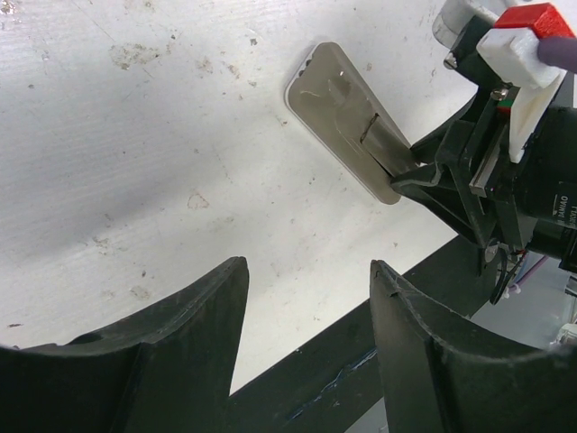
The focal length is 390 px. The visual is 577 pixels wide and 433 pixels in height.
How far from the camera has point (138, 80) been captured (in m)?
0.194

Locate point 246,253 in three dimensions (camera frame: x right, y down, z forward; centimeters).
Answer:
(-2.7, 2.4, 25.7)

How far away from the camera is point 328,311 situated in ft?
1.048

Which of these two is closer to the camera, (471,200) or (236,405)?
(471,200)

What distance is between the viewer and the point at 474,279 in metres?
0.459

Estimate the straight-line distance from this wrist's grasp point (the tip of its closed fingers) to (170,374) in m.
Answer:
0.079

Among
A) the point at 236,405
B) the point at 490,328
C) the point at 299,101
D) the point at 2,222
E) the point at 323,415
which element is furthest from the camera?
the point at 490,328

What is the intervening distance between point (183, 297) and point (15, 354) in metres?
0.060

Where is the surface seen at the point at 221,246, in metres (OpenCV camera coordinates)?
(-0.041, 0.019, 0.244)

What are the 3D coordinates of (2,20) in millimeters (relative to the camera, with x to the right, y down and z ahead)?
(-111, -76, 161)

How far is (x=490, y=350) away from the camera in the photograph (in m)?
0.061

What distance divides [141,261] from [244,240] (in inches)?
2.49

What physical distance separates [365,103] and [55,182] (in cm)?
18.0

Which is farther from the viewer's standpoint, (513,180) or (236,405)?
(236,405)

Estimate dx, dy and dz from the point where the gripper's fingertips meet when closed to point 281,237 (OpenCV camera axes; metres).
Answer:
(-0.012, -0.004, 0.121)

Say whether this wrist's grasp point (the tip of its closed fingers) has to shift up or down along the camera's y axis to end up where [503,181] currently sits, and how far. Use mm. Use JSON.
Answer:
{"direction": "up", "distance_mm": 34}

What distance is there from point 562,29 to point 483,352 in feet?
0.300

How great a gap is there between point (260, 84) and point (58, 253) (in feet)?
0.452

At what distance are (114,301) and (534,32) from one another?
0.715ft

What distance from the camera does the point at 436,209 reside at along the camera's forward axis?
10.22 inches

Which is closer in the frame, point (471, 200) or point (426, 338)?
point (426, 338)

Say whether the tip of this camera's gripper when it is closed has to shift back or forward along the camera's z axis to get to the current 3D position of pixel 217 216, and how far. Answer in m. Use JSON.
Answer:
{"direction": "forward", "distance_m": 0.089}

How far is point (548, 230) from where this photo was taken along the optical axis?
0.433 metres

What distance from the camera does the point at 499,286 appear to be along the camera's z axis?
50.1cm

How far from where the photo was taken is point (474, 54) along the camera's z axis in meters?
0.122

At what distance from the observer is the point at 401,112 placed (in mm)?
307

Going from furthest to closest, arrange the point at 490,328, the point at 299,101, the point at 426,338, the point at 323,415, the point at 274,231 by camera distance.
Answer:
the point at 490,328 → the point at 323,415 → the point at 274,231 → the point at 299,101 → the point at 426,338
